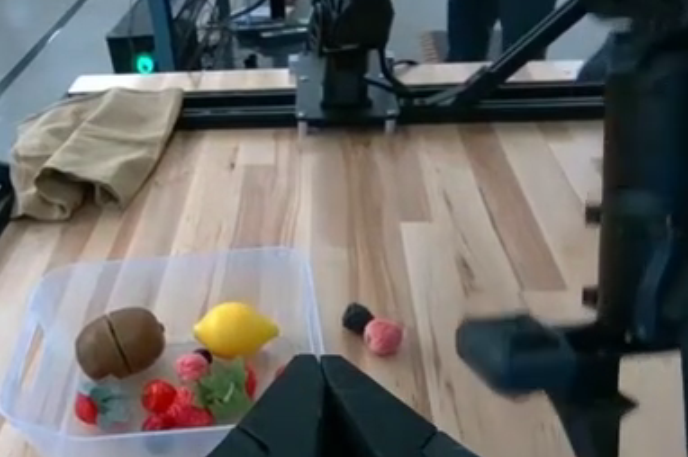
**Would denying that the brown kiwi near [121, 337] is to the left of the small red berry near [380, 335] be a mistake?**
yes

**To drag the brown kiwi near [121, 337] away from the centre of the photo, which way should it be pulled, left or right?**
left

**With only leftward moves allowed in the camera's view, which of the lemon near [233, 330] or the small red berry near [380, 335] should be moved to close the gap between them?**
the small red berry

